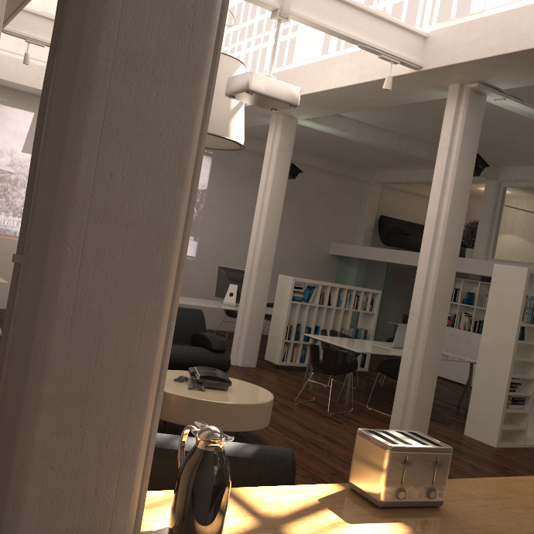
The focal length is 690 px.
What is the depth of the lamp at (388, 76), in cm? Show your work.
Edge pixels: (393, 63), (385, 89)
Physical size ≈ 35.6 cm
Apparent size = √((393 - 385)² + (89 - 63)²) = 27 px
Distance from the camera = focal length · physical size / apparent size = 690 · 35.6 / 27 = 909.8 cm
